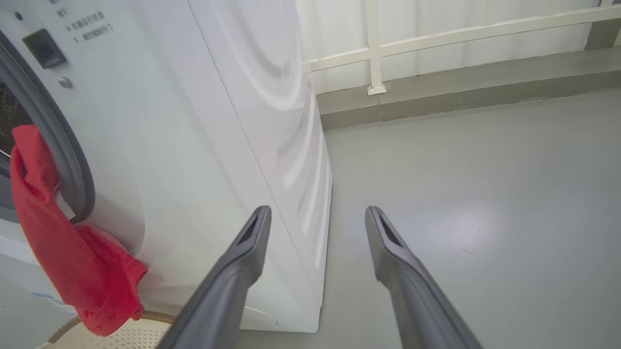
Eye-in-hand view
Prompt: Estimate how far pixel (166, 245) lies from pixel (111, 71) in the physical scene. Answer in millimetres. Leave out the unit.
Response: 186

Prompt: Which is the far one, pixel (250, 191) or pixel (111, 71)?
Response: pixel (250, 191)

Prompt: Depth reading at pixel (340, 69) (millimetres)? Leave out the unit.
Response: 1053

